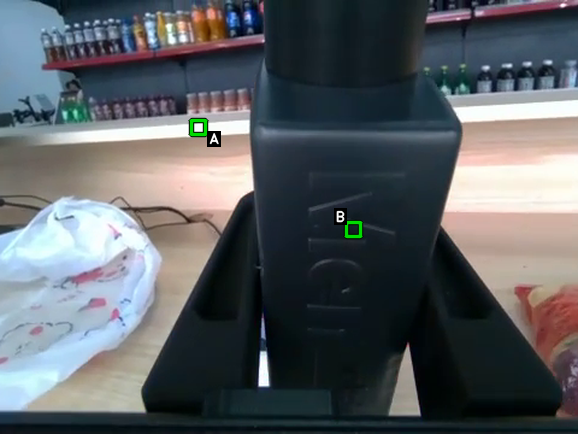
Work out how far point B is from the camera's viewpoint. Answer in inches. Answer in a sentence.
In this image, the depth of point B is roughly 2.8 in.
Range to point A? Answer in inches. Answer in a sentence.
The distance between the lens and point A is 20.8 in.
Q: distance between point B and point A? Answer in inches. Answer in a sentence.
The 3D distance between point B and point A comes to 19.3 in.
